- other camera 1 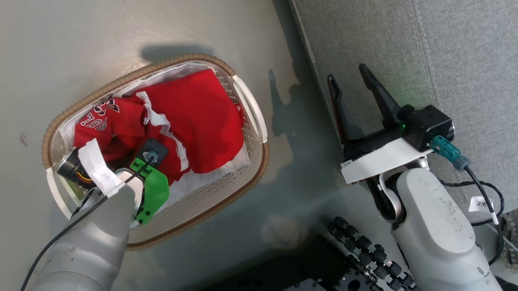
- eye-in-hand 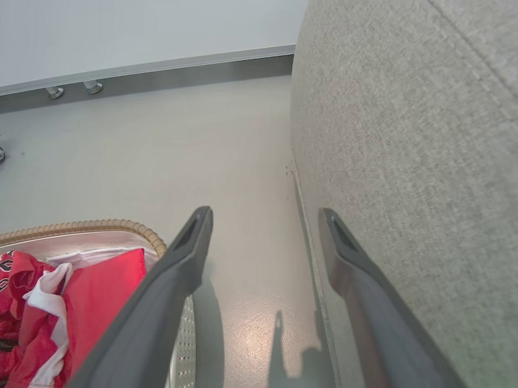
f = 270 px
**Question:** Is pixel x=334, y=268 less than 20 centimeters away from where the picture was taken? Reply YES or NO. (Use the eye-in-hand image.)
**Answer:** YES.

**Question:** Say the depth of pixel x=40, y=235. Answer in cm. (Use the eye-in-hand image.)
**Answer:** Roughly 27.1 centimeters.

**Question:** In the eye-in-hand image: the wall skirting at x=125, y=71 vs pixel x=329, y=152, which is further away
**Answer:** The wall skirting at x=125, y=71.

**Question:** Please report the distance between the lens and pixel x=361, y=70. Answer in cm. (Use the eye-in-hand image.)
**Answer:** Roughly 13.8 centimeters.

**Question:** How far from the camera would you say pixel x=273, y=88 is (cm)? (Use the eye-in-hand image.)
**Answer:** Roughly 56.9 centimeters.

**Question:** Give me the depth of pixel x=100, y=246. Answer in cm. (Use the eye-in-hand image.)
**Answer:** Roughly 29.3 centimeters.

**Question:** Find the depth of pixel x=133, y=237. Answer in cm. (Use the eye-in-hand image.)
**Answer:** Roughly 27.4 centimeters.

